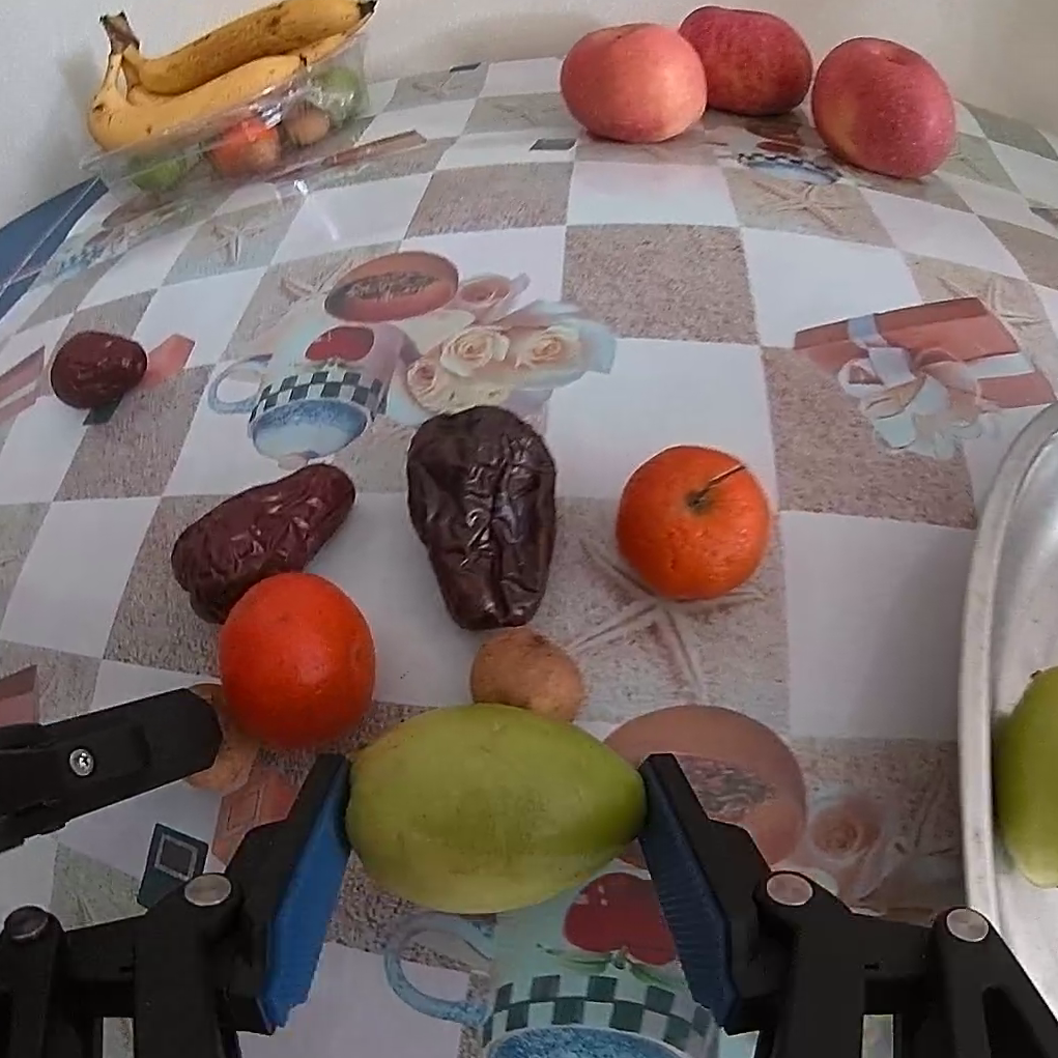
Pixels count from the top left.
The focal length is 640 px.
Query: Which way must the small orange at pixel (294, 648) move to reach the green oval fruit at pixel (484, 807), left or right?
Result: Right
Query: Taking the green oval fruit at pixel (484, 807) as the starting point, is the small orange at pixel (294, 648) up or down in the frame?
Result: Up
